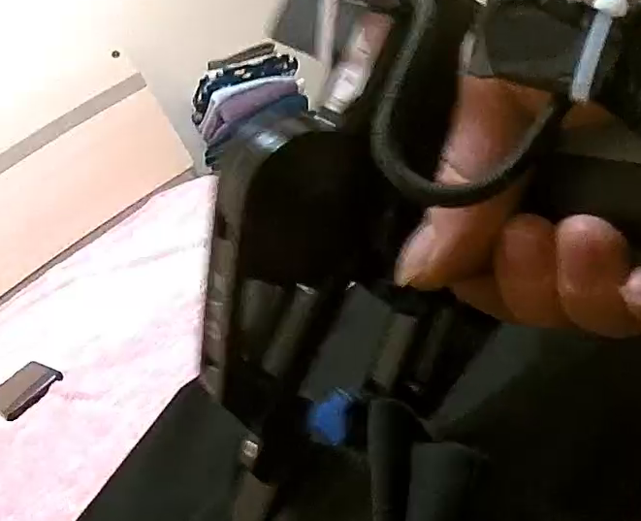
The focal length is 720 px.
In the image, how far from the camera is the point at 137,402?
0.465 meters

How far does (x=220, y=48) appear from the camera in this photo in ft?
6.206

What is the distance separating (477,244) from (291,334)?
5.4 cm

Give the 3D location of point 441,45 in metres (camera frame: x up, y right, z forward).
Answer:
(0.055, 0.028, 0.175)

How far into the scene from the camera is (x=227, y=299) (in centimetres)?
18.1

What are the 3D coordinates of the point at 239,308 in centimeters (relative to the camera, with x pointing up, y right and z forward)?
(-1.2, -2.0, 18.2)

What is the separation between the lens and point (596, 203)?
166 mm

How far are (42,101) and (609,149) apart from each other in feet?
5.311

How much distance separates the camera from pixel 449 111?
17.8cm

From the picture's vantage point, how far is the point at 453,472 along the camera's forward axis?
0.130 metres

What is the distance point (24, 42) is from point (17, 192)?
0.369m

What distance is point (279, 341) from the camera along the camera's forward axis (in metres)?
0.192

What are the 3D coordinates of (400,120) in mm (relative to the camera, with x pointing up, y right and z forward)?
(34, 18, 173)

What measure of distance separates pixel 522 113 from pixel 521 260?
36mm

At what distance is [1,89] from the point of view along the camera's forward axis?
4.973 ft

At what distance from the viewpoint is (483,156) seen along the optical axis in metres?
0.170
